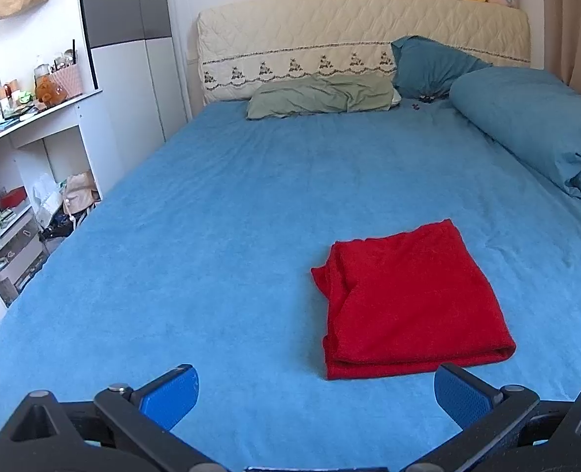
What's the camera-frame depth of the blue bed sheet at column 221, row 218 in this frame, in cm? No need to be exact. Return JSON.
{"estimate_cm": 75}

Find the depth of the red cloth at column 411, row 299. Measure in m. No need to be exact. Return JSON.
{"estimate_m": 0.47}

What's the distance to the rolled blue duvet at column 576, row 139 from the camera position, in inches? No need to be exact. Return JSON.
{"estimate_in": 25}

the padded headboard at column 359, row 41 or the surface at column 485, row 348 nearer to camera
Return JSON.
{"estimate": "surface at column 485, row 348"}

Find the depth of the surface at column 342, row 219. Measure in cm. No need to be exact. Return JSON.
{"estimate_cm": 68}

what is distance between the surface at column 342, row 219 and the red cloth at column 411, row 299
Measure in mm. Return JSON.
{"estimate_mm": 252}

